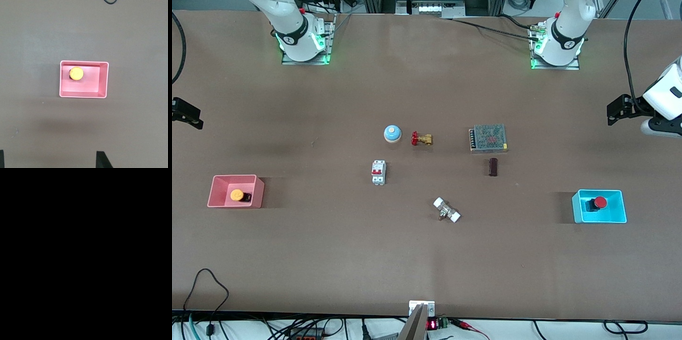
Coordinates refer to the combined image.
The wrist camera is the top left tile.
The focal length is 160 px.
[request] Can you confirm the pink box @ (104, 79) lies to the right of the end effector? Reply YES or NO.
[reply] YES
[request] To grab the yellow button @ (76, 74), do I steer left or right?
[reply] right
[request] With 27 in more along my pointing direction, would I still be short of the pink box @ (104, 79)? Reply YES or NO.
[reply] NO
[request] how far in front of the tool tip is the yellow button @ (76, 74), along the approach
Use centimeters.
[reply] 30.2 cm
